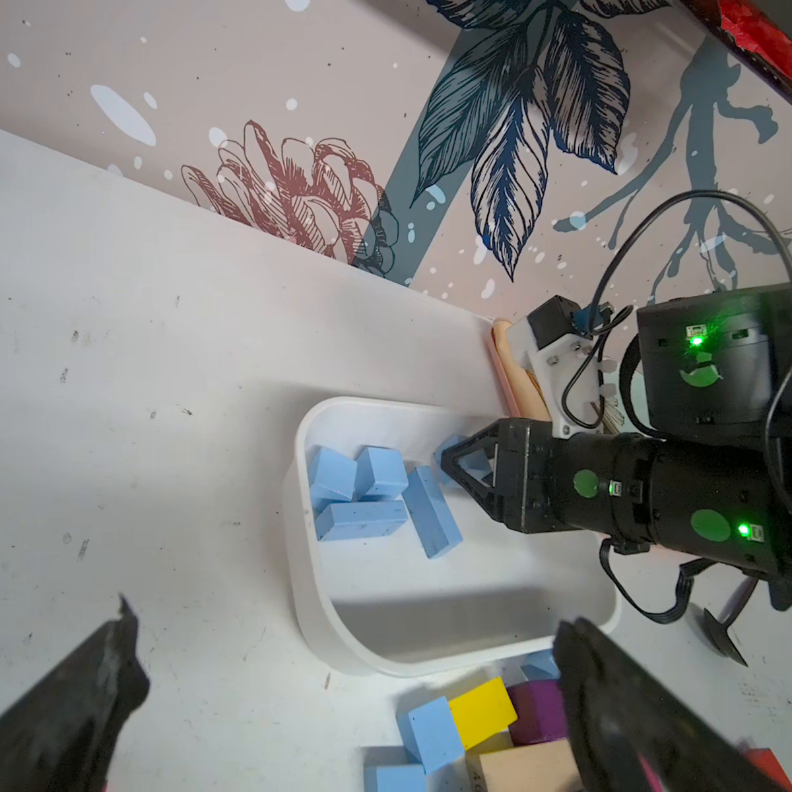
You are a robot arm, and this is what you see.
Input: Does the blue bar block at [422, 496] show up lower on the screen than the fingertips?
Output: No.
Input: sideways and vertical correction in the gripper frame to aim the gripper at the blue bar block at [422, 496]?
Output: You'd move 0.06 m right and 0.14 m down.
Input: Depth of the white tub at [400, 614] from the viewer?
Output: 0.31 m.
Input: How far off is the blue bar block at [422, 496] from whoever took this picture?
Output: Somewhere near 0.35 m.
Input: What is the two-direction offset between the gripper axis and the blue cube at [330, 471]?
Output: Move the gripper 0.01 m left and 0.10 m down.
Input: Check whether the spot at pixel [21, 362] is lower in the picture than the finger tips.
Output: No.
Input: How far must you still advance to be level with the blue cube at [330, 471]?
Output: Roughly 0.19 m ahead of the tips.
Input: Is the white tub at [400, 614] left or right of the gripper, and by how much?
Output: Around 0.04 m right.
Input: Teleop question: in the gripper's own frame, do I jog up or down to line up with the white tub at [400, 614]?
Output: In the gripper's frame, the vertical direction toward the white tub at [400, 614] is down.
